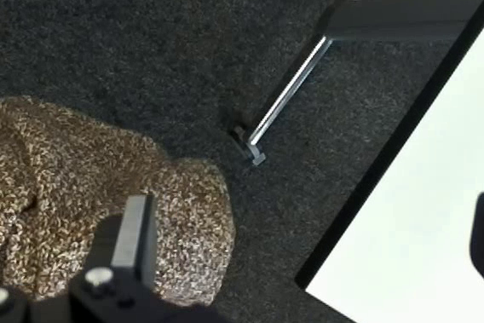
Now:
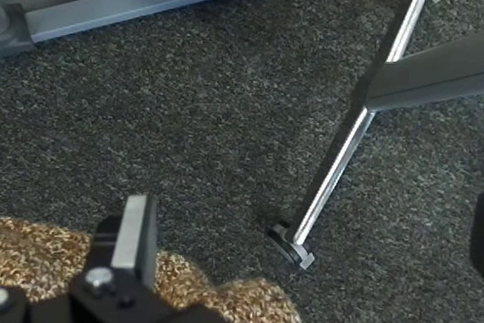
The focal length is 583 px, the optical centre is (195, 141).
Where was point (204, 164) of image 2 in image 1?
[182, 68]
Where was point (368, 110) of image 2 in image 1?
[327, 38]
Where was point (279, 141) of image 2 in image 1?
[249, 54]
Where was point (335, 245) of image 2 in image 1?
[285, 149]
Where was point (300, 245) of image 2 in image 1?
[254, 144]
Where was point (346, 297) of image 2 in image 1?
[288, 192]
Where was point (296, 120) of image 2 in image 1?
[266, 38]
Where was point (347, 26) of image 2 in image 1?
out of view
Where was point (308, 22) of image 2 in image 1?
out of view
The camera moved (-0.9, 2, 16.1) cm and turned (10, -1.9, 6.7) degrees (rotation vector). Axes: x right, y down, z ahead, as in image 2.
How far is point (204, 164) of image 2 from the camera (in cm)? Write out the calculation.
Same point in image 1: (182, 68)
Lens distortion: small
Without the rotation = (182, 68) rotated by (-10, 1.9, -6.7) degrees = (199, 171)
Parallax in y = 171 - 164 = 7 px, too small to triangulate
Estimated depth ≈ 103.7 cm
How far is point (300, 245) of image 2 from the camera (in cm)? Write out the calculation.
Same point in image 1: (254, 144)
Lens distortion: small
Without the rotation = (254, 144) rotated by (-10, 1.9, -6.7) degrees = (281, 239)
Parallax in x = 281 - 300 = -19 px
Pixels from centre = 281 - 195 = 86 px
Depth = (focal length * move right - pixels from centre * move ahead) / parallax = (583 * (-0.9) - 86 * 16.1) / (-19) = (-524.7 - 1384.6) / (-19) = -1909.3 / (-19) = 100.5 cm
